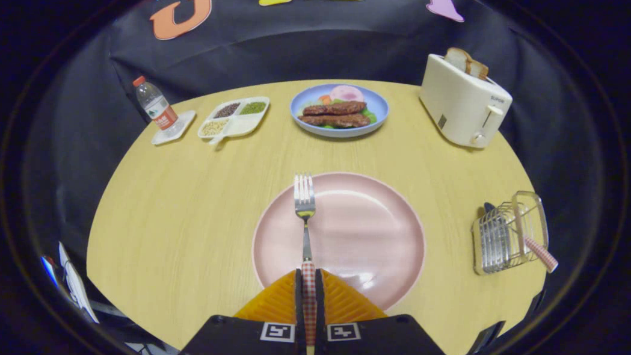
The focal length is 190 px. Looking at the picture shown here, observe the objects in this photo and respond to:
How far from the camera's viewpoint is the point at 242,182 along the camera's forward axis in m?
0.298

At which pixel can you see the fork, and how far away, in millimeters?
[305, 213], 199 millimeters

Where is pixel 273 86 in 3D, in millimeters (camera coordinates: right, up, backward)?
(-124, 319, -517)

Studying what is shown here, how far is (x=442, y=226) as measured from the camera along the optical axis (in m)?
0.223

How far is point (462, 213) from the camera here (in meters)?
0.230

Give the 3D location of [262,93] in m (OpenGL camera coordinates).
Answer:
(-0.150, 0.278, -0.492)

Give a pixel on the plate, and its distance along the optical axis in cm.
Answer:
(370,233), 22.3 cm

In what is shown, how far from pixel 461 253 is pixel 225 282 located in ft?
1.052

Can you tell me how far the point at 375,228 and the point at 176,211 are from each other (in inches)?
12.41

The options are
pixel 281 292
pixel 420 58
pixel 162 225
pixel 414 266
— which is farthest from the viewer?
pixel 420 58

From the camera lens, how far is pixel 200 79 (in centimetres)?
55.3

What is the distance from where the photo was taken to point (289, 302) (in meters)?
0.084

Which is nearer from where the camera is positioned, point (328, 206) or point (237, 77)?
point (328, 206)

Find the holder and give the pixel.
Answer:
(508, 233)

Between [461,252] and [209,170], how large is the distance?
44.0cm

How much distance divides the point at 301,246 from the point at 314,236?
2.2 centimetres

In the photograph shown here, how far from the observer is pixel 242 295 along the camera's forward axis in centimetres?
18.1

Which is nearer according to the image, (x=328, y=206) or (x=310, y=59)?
(x=328, y=206)

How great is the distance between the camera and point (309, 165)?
0.312 meters

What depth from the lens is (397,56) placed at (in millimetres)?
486
